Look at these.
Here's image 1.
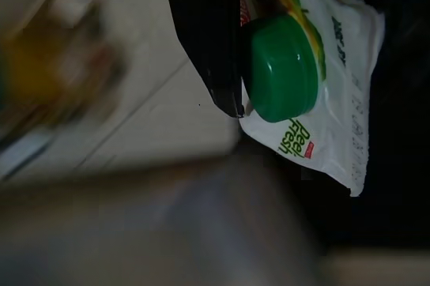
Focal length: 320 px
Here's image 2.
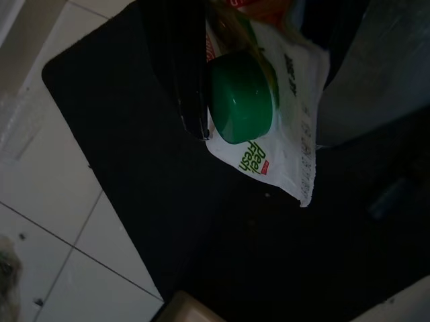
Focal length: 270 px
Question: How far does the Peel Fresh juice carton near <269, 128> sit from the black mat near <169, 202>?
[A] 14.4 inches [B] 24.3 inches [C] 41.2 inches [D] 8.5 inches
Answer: [B]

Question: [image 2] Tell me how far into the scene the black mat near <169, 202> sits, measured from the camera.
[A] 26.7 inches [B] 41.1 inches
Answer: [A]

